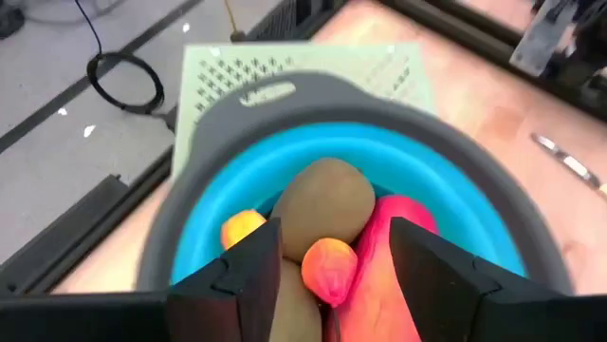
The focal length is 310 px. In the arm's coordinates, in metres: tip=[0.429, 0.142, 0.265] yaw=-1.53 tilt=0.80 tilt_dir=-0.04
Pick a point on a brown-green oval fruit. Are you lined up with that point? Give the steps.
Brown-green oval fruit: pixel (323, 208)
Where the gripper would land if it went straight down: (317, 257)
Gap right in the picture ≈ 0.005 m
Gap up in the picture ≈ 0.027 m
Picture right, in the arm's axes = (cos(yaw), sin(yaw)) = (cos(-1.53), sin(-1.53)) = (0.041, -0.999)
Picture up, in the arm's axes = (-sin(yaw), cos(yaw)) = (0.999, 0.041)
Move = gap right × picture right + gap up × picture up = 0.005 × (0.041, -0.999) + 0.027 × (0.999, 0.041) = (0.027, -0.004) m
New position = tip + move = (0.429, 0.142) + (0.027, -0.004) = (0.456, 0.138) m
Distance to move = √(0.027² + (-0.004)²) = 0.027 m
Lined up (within 0.02 m)? 0.027 ≥ 0.02, so no
